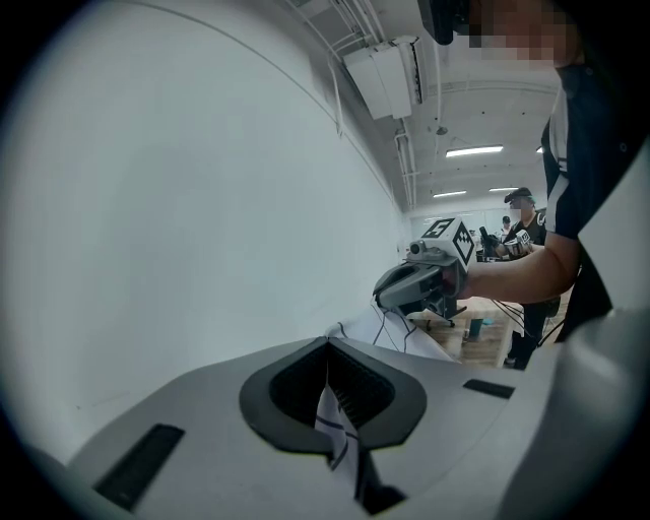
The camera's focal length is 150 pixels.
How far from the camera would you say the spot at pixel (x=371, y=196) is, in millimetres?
1539 mm.
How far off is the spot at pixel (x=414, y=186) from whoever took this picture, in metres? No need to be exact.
3.51 m.
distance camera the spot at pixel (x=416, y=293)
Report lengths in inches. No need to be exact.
7 in.
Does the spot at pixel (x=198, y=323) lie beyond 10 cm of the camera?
Yes.
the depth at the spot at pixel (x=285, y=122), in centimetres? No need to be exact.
52 cm.
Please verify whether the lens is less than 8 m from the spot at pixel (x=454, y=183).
Yes.
